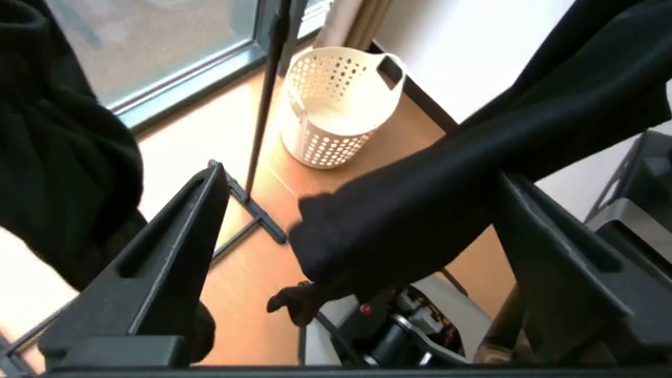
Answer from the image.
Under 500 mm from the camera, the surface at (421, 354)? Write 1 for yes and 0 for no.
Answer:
0
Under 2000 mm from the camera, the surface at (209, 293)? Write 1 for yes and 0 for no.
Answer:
1
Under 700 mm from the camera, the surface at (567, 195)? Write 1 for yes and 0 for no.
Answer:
0
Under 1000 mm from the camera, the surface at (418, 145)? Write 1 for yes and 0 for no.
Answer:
0
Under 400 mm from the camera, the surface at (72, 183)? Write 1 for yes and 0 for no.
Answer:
1
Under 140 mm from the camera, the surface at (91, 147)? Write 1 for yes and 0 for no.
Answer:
0
